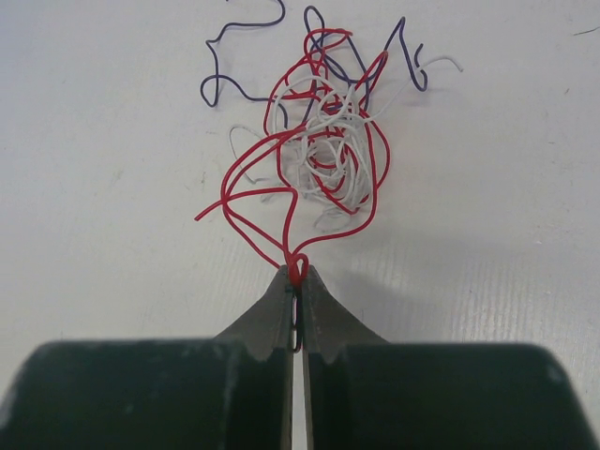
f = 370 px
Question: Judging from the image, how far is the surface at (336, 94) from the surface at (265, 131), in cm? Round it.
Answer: 6 cm

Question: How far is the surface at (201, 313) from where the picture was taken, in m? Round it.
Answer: 0.25 m

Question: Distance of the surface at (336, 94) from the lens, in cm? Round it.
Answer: 22 cm

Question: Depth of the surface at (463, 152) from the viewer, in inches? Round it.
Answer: 8 in

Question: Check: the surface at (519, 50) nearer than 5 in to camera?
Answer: No

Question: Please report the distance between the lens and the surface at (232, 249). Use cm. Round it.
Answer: 25 cm

